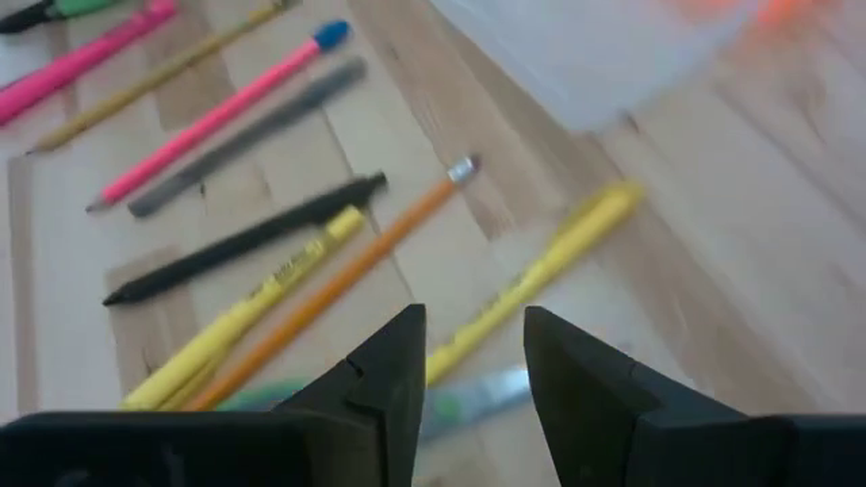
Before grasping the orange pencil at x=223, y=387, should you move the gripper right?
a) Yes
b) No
b
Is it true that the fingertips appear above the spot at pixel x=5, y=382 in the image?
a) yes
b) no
a
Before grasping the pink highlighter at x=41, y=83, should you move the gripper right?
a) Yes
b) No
b
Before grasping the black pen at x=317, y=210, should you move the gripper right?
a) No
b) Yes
a
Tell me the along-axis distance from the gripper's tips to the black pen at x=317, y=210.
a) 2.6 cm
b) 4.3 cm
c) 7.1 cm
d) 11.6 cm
d
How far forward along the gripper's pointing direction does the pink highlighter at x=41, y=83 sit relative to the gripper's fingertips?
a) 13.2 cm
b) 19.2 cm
b
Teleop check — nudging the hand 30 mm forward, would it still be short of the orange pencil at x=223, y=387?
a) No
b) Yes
b
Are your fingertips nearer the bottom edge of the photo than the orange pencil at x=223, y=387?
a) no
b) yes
a
